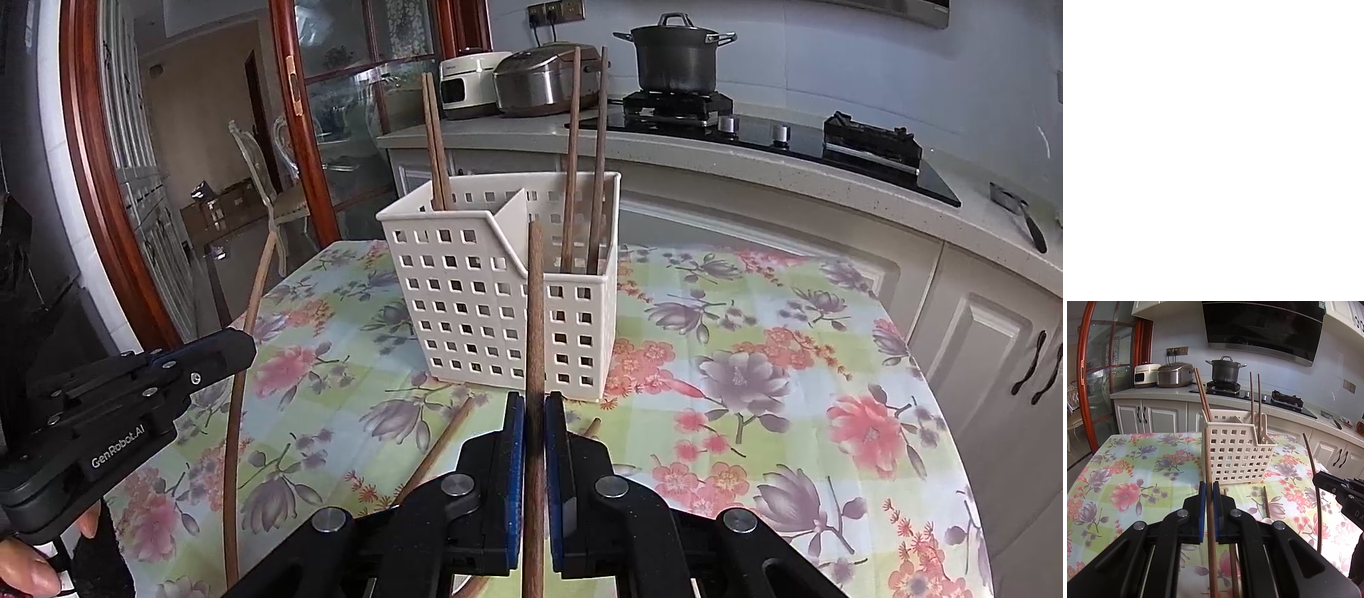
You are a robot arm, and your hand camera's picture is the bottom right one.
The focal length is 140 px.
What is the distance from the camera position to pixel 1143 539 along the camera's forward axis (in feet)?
0.17

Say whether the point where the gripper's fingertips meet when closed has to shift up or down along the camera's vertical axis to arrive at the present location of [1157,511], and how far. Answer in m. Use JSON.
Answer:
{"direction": "down", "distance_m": 0.079}

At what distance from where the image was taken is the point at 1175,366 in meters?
0.92

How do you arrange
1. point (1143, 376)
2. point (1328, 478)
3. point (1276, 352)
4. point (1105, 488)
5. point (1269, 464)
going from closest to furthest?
point (1328, 478) → point (1105, 488) → point (1269, 464) → point (1276, 352) → point (1143, 376)

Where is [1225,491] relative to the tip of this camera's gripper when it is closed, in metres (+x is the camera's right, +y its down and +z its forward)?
(0.027, 0.053, 0.162)

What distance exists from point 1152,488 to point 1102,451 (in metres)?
0.27

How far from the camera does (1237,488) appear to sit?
307mm

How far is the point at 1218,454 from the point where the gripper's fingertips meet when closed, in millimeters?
131

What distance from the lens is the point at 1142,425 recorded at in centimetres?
98.7

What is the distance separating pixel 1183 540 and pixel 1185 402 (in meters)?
0.82

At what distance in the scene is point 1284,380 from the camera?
1.03 m

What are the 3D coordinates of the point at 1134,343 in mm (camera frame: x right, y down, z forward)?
(-873, -1174, 1018)

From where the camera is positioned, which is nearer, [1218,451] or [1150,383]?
[1218,451]

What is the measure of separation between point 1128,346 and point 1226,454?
1.67 metres

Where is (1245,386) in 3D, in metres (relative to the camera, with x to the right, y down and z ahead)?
(0.273, -0.565, 1.168)

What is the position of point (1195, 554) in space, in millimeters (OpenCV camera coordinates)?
(-29, 161, 171)

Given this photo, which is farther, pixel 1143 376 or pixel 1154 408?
pixel 1143 376

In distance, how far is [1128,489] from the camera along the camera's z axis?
261mm

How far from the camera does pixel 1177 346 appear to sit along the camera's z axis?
1.12 meters

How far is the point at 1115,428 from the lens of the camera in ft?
4.08

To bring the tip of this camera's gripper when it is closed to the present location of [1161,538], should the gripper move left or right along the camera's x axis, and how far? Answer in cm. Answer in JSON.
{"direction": "left", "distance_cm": 1.8}

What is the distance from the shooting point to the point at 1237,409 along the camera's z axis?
72.4cm

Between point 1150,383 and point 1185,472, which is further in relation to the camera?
point 1150,383

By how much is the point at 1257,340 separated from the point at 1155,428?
1046 millimetres

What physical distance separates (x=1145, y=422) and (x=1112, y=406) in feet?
2.02

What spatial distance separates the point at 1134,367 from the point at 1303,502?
1775mm

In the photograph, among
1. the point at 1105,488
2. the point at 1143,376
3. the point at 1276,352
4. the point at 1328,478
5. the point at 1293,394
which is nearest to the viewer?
the point at 1328,478
